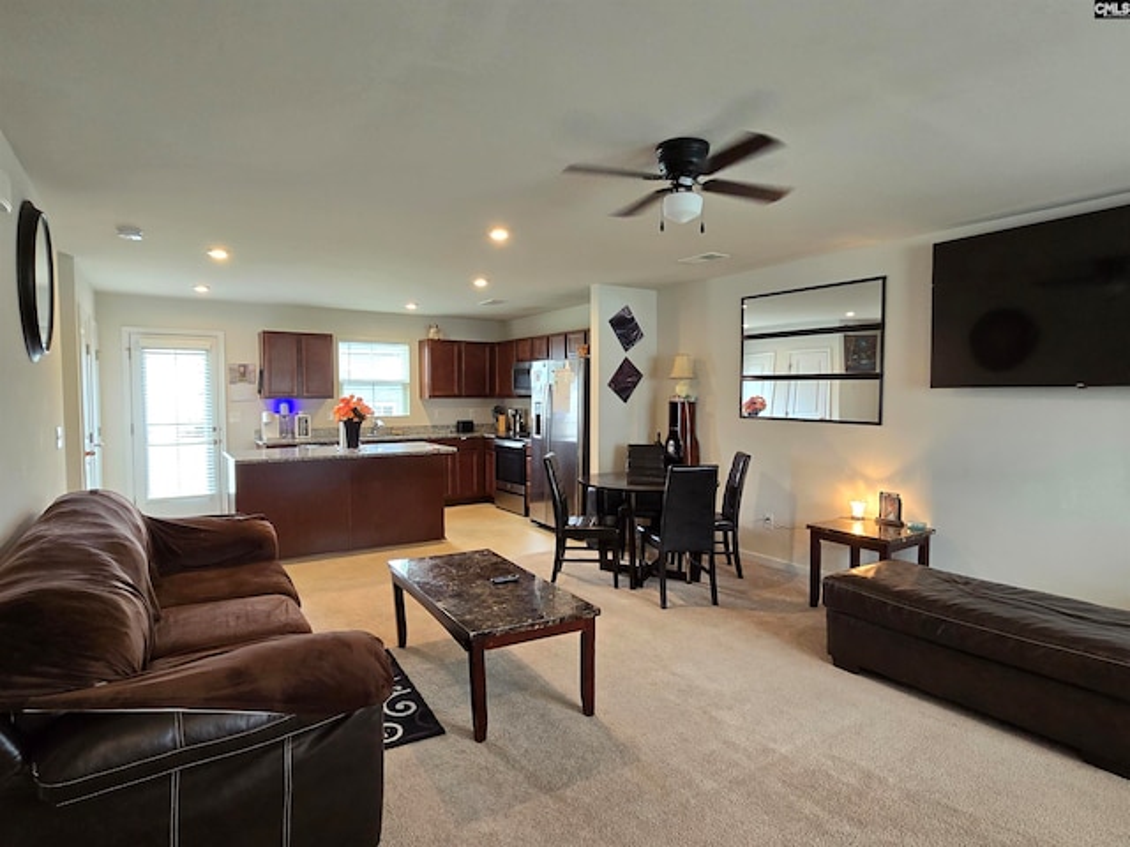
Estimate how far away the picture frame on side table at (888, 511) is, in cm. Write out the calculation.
Edge pixels: (890, 491), (891, 525)
Physical size ≈ 22.6 cm
Size in the image = sqrt((891 - 890)^2 + (525 - 491)^2) = 34 px
Focal length ≈ 630 px
Distance = focal length * physical size / size in the image = 630 * 22.6 / 34 = 418.8 cm
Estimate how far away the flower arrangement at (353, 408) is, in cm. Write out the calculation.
Edge pixels: (332, 412), (373, 410)
Physical size ≈ 38.3 cm
Size in the image = sqrt((373 - 332)^2 + (412 - 410)^2) = 41 px
Distance = focal length * physical size / size in the image = 630 * 38.3 / 41 = 588.5 cm
